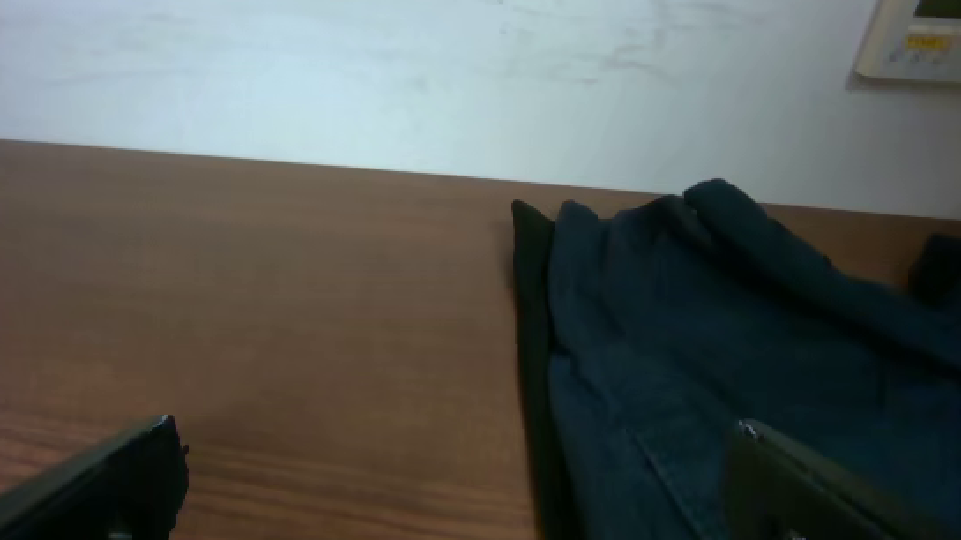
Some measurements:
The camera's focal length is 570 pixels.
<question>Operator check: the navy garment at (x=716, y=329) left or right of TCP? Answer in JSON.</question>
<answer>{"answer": "right"}</answer>
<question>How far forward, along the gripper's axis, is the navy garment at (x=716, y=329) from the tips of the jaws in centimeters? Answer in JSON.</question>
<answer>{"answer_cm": 25.7}</answer>
